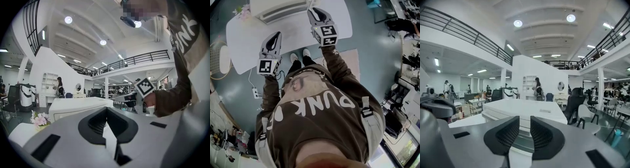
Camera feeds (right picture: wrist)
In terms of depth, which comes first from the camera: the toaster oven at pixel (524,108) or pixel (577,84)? The nearer one is the toaster oven at pixel (524,108).
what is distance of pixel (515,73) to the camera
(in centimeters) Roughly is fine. Its depth is about 398 centimeters.
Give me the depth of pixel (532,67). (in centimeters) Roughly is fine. The camera is 370 centimeters from pixel (532,67).
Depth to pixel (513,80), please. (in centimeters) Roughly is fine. 396 centimeters or so.
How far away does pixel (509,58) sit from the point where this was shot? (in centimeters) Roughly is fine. Pixel (509,58) sits about 408 centimeters away.
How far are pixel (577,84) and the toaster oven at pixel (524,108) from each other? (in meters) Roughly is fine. About 5.53 meters apart.
